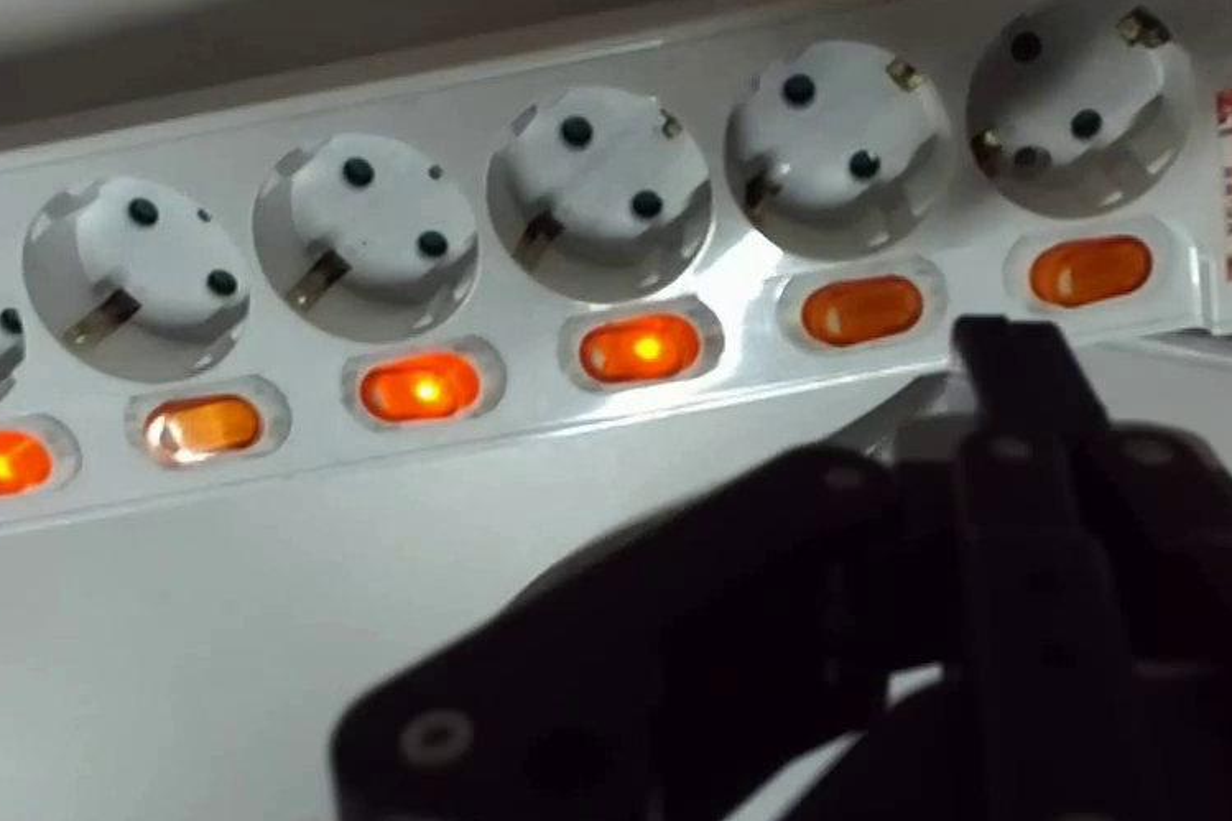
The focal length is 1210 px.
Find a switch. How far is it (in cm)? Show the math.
Location: (1089, 270)
Opposite edges: (1028, 281), (1152, 263)
Size in pixels = sqrt((1152 - 1028)**2 + (281 - 263)**2) = 125 px
Real size ~ 2.3 cm
Depth = focal length * real size / size in pixels = 1210 * 2.3 / 125 = 22.3 cm
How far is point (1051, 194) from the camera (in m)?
0.221
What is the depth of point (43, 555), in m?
0.280
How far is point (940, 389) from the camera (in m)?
0.277
